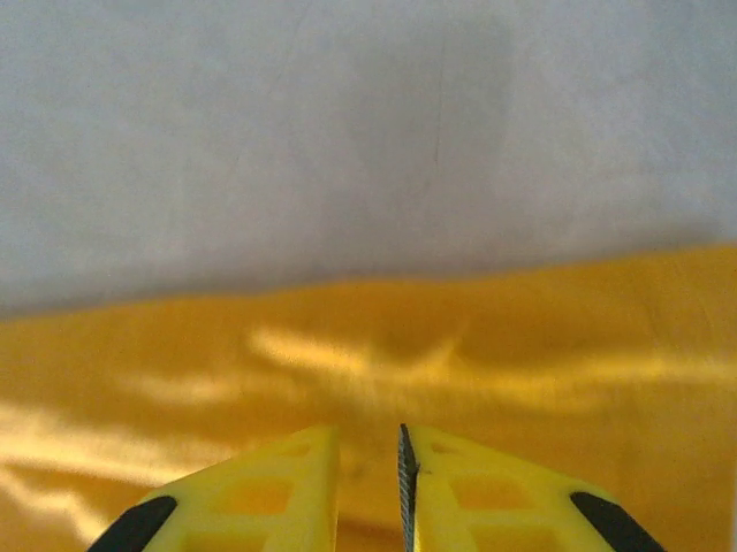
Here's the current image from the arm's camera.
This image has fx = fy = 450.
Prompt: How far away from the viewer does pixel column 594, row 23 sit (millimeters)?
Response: 78

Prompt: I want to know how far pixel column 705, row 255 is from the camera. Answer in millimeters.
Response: 88

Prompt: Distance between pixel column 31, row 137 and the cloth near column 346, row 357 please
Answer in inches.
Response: 3.3

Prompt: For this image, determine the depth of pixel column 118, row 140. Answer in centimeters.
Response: 9.7

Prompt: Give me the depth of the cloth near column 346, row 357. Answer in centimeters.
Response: 9.8

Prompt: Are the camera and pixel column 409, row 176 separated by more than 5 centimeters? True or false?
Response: True.

